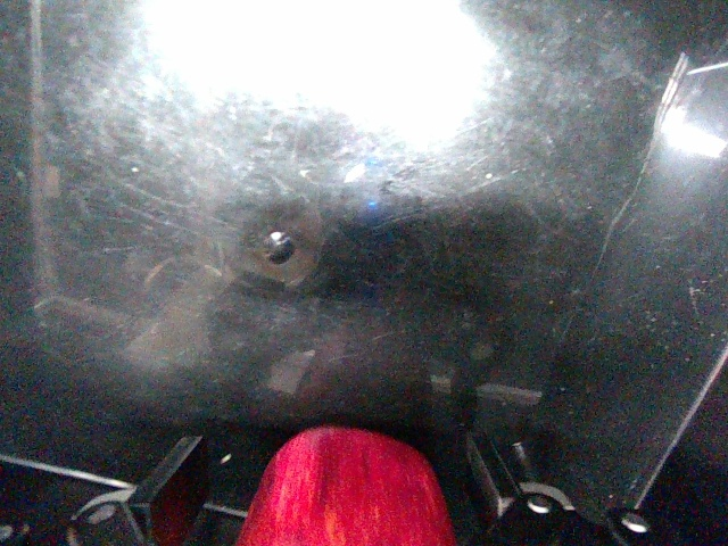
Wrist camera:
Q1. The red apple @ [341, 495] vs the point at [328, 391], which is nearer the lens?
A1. the red apple @ [341, 495]

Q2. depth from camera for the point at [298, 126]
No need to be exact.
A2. ~0.13 m

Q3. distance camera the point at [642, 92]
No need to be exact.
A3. ~0.12 m

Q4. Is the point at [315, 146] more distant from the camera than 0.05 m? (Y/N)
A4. Y

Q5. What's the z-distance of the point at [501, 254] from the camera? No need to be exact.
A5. ~0.14 m

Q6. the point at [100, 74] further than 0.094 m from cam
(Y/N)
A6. Y

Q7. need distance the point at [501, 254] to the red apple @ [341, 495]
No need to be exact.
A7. ~0.08 m

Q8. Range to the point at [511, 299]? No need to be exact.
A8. ~0.14 m

